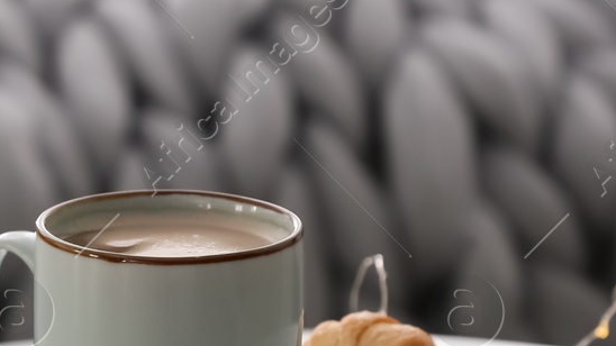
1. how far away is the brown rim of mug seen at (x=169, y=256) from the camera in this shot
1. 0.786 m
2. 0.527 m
1.
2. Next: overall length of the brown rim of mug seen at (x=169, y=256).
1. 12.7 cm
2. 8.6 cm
2.
